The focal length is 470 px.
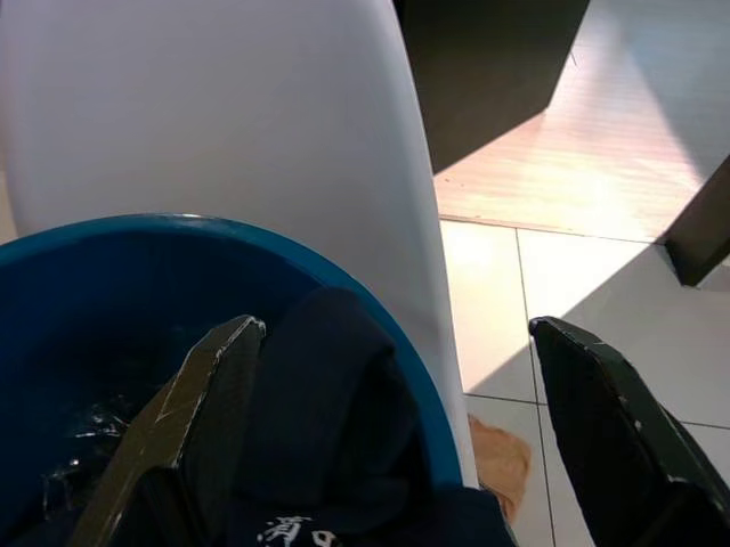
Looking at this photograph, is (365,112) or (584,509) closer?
(584,509)

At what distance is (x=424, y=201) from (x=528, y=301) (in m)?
0.844

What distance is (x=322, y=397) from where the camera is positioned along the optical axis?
0.177 m

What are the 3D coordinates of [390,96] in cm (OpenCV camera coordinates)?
(1.6, -12.6, 33.3)

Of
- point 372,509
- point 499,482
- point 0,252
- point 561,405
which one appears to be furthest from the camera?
point 499,482

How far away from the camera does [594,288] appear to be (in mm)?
1166

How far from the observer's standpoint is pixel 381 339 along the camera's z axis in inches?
7.33

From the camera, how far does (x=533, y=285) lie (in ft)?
3.827

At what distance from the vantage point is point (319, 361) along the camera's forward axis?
186 millimetres

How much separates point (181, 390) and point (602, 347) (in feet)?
0.256

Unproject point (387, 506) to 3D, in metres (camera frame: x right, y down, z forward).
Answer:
(0.007, 0.084, 0.166)

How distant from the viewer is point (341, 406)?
175 millimetres

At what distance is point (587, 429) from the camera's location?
8.5 centimetres

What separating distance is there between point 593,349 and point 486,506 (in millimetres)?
96

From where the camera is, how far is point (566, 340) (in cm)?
9.6

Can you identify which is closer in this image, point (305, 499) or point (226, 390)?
point (226, 390)

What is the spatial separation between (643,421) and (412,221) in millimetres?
304
